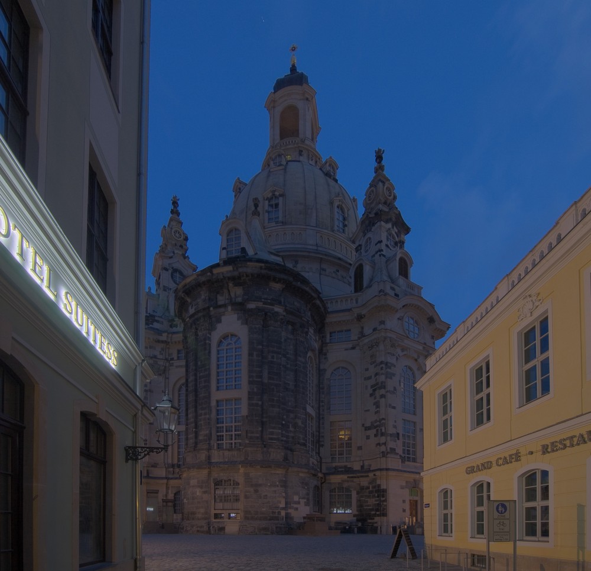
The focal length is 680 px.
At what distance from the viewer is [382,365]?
47875 mm

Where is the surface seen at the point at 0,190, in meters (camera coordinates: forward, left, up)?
(5.70, 2.46, 0.80)

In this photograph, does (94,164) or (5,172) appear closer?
(5,172)

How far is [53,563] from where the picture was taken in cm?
756

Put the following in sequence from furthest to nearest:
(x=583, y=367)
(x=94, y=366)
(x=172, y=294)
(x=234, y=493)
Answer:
(x=172, y=294) → (x=234, y=493) → (x=583, y=367) → (x=94, y=366)

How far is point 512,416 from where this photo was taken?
50.6 ft

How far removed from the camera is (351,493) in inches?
1879

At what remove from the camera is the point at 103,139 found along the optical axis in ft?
36.3

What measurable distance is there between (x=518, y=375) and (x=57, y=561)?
10738 millimetres

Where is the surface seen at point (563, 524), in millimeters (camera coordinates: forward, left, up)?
(12406, -4875, -4343)

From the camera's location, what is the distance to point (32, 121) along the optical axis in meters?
7.48

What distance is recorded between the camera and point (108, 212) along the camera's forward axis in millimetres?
12047

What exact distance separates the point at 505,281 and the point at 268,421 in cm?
2746

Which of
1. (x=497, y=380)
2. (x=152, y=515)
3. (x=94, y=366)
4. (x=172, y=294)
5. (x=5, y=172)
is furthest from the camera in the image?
(x=172, y=294)

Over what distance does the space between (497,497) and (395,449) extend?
103 ft

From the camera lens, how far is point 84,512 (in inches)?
380

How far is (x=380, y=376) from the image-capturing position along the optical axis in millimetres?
47719

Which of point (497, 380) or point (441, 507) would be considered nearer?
point (497, 380)

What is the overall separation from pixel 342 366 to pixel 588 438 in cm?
3938

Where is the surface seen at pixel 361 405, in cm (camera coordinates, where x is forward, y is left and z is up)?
(4916, -475, -860)

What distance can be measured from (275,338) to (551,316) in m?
30.8

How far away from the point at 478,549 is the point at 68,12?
49.2ft

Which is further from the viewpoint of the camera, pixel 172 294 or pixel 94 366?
pixel 172 294
